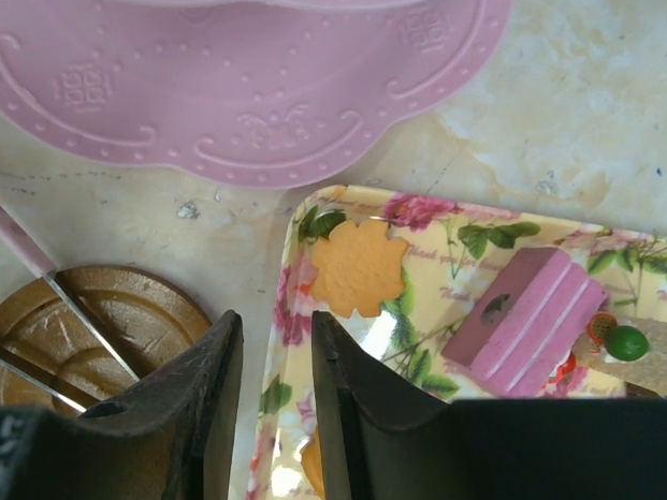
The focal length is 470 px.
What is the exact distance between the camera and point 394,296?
0.208 m

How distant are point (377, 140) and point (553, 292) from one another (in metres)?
0.099

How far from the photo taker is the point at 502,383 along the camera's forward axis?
0.201 metres

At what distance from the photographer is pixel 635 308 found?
9.64 inches

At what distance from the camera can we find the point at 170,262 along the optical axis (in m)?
0.199

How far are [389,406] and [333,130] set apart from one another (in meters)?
0.145

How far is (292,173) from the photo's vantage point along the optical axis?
18.7 centimetres

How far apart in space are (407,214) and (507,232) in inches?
1.98

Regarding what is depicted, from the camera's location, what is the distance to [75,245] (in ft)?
0.624

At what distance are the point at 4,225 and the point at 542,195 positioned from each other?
236mm

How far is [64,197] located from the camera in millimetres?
188

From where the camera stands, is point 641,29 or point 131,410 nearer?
point 131,410

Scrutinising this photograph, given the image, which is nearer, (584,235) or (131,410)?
(131,410)

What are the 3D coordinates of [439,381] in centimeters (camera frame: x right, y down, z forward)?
(5.1, 6.4, 22.9)

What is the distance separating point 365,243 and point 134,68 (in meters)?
0.122

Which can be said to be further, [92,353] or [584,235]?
[584,235]

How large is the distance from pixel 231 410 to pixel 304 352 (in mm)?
95

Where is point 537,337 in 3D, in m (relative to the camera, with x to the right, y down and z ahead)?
(0.086, 0.037, 0.203)

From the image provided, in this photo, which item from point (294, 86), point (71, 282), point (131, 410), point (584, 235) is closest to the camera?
point (131, 410)

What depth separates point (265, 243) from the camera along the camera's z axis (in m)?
0.208

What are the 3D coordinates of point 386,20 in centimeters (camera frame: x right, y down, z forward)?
(2.3, -10.2, 21.0)

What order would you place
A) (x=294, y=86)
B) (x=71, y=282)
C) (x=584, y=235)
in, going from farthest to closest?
(x=584, y=235)
(x=294, y=86)
(x=71, y=282)

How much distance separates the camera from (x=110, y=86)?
7.24 inches
